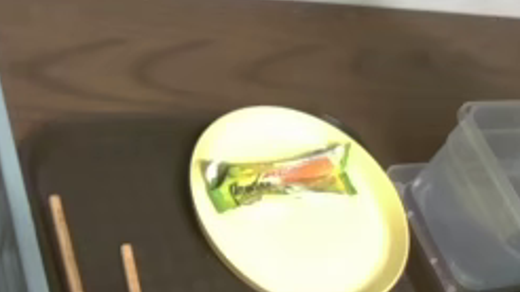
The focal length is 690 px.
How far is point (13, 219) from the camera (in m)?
0.341
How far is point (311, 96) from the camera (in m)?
0.639
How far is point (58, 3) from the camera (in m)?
0.584
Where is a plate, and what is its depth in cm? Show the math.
Pixel: (313, 248)
Edge pixels: (203, 133), (392, 285)
Size in pixels = √((392 − 203)² + (285 − 133)²) = 243 px
Actual size ≈ 18.6 cm
Distance = focal length × actual size ÷ size in pixels = 690 × 18.6 ÷ 243 = 52.8 cm
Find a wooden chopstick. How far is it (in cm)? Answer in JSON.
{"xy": [53, 199], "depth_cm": 46.4}
